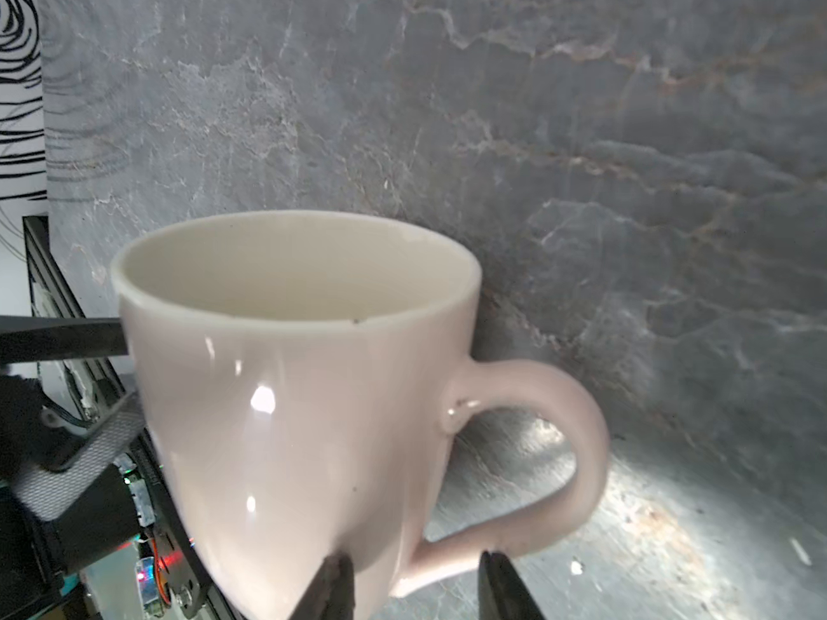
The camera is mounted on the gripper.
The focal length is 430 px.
Looking at the gripper, is the handle at pixel <558, 455> off to its left or its right? Right
How far from the camera would you say the handle at pixel <558, 455> is? Round it. 0.12 metres
